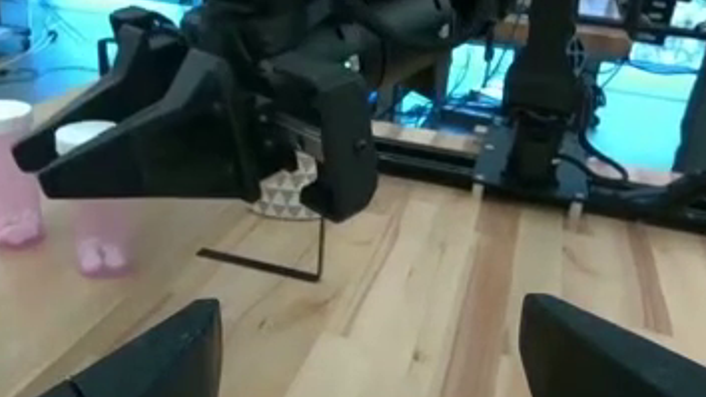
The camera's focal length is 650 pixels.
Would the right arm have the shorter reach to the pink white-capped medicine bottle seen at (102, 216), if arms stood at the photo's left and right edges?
no
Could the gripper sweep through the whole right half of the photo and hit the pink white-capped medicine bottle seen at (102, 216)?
no
